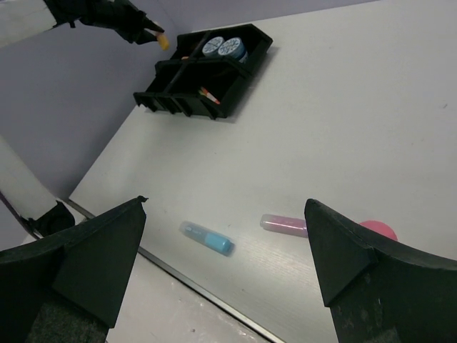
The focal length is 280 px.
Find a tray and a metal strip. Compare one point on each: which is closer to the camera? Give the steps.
Tray: pixel (235, 68), depth ≈ 63.3 cm
Metal strip: pixel (226, 306), depth ≈ 41.4 cm
Comparison: 41.4 < 63.3
Closer to the camera: metal strip
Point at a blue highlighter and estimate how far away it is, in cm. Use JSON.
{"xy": [207, 238], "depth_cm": 47.6}
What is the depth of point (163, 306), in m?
0.460
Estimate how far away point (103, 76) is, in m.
0.852
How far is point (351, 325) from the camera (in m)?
0.090
